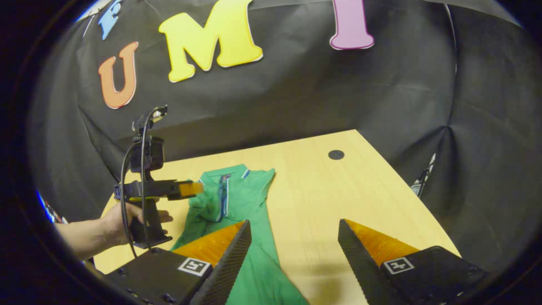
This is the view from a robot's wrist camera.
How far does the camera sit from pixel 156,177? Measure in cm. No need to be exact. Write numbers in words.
Sixty-two centimetres
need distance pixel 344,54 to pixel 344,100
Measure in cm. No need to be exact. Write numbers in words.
Nineteen centimetres
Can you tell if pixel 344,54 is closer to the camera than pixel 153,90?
Yes
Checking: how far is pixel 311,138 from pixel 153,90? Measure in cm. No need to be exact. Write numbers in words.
Sixty-six centimetres
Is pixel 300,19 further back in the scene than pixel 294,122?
No
